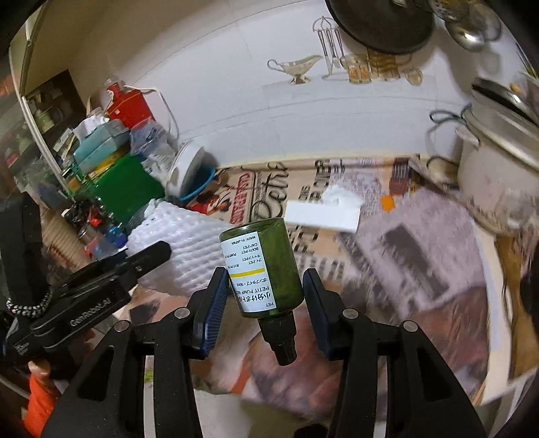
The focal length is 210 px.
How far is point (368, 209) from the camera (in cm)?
40.8
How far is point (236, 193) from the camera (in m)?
0.596
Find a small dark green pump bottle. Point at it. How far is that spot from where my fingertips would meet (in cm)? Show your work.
Where the fingertips would meet: pixel (264, 279), depth ~ 12.9 cm
Small dark green pump bottle: pixel (257, 250), depth ~ 10.1 cm
Ahead = object depth - fingertip depth = 10.1 - 12.9 = -2.8 cm
Right of the fingertips ~ -0.4 cm
Down from the fingertips ~ -2.3 cm
Straight-line distance = sqrt(ahead**2 + right**2 + down**2) = sqrt((-2.8)**2 + (-0.4)**2 + (-2.3)**2) = 3.6 cm
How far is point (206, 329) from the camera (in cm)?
7.3
